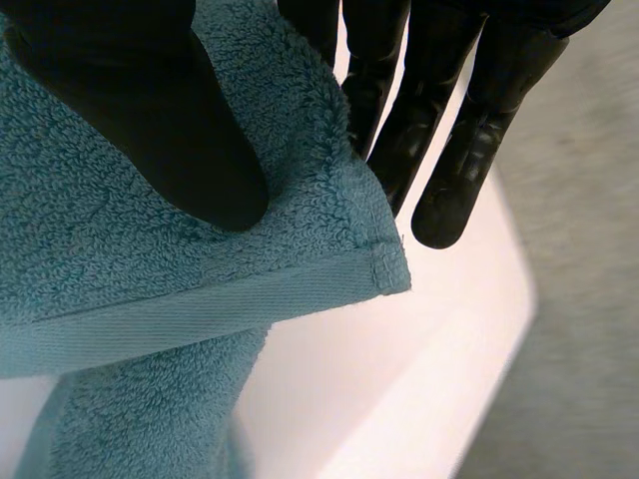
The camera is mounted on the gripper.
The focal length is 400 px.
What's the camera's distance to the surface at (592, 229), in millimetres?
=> 563 millimetres
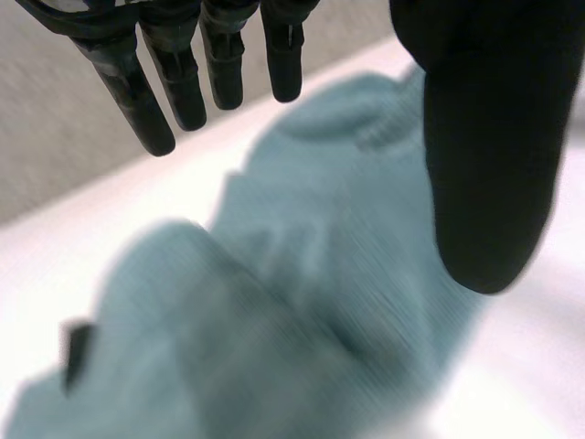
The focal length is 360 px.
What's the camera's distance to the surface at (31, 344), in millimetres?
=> 343 millimetres
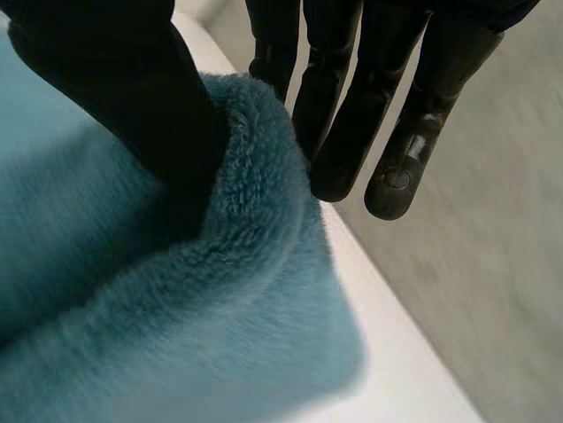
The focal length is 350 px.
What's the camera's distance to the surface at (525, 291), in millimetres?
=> 539 millimetres
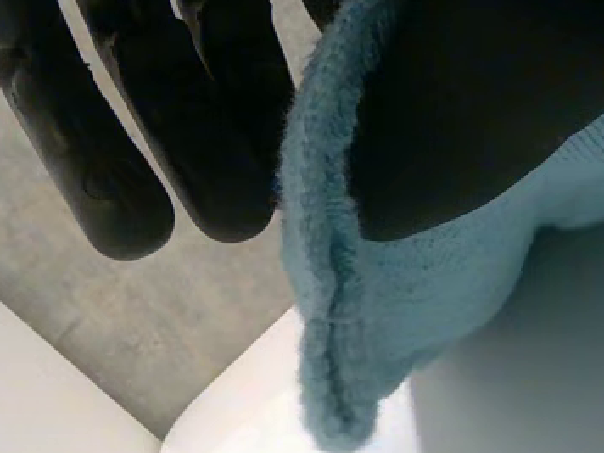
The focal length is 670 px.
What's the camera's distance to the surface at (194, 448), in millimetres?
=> 545 millimetres
